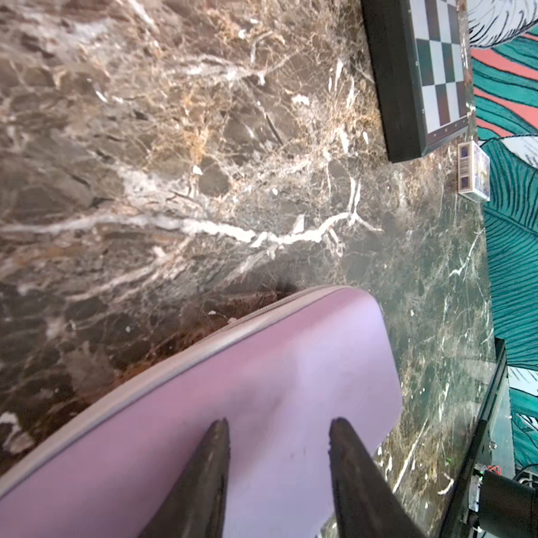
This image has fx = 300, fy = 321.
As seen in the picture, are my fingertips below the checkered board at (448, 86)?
Yes
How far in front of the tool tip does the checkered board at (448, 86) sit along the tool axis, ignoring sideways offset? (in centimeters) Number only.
25.7
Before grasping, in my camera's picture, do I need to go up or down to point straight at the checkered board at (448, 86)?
up
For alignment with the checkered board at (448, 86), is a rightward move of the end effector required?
Yes
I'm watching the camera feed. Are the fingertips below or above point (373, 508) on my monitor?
Above
